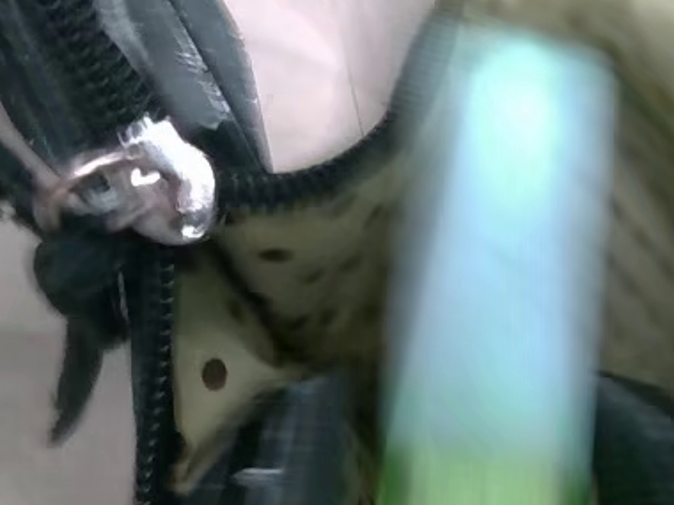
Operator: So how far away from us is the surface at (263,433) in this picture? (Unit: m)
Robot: 0.076
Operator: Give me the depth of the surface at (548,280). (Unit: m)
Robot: 0.087
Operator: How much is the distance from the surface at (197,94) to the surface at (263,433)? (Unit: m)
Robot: 0.042
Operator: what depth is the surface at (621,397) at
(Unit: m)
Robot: 0.080
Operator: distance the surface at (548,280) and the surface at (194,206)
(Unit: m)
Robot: 0.044
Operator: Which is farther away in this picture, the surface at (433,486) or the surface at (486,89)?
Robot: surface at (486,89)
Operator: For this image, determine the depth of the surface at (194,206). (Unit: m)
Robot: 0.087
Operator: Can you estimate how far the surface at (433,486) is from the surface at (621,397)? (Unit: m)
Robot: 0.025
